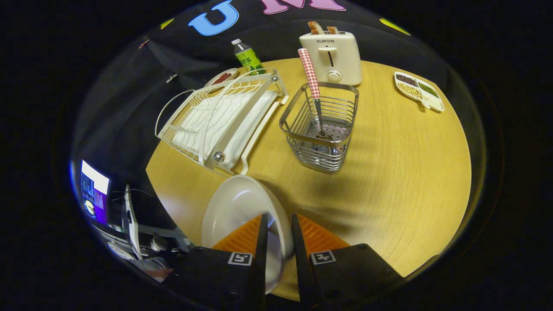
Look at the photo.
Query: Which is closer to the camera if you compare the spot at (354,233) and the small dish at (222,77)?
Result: the spot at (354,233)
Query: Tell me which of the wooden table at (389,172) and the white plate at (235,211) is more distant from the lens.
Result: the white plate
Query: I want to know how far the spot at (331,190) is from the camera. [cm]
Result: approximately 19.0 centimeters
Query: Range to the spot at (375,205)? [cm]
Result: approximately 15.5 centimeters
